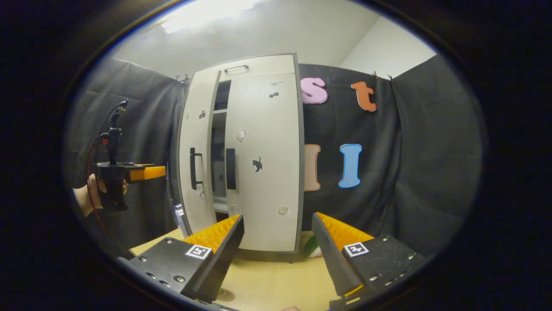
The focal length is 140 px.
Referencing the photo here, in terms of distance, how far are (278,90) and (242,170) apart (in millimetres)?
365

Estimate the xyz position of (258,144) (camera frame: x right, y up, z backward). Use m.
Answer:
(-0.064, 0.055, -0.475)

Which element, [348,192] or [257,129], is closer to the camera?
[257,129]

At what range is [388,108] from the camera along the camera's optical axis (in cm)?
75.1

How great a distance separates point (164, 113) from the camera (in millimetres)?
679

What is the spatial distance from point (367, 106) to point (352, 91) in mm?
164

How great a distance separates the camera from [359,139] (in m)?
0.82

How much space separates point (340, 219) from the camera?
0.88 meters

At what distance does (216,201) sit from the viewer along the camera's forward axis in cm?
65.0

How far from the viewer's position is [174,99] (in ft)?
2.40

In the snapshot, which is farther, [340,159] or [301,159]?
[340,159]

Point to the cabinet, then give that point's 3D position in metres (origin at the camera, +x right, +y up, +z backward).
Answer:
(258, 64), at (-0.081, 0.485, -0.487)

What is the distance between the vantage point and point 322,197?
88.4cm

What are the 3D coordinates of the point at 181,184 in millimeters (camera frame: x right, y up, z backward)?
(-393, -118, -465)

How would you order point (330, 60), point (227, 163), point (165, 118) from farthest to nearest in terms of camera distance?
point (330, 60) → point (165, 118) → point (227, 163)

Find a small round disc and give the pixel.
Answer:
(224, 295)

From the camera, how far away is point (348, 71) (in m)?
0.77

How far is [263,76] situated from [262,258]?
2.908 ft

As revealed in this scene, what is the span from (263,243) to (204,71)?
38.88 inches
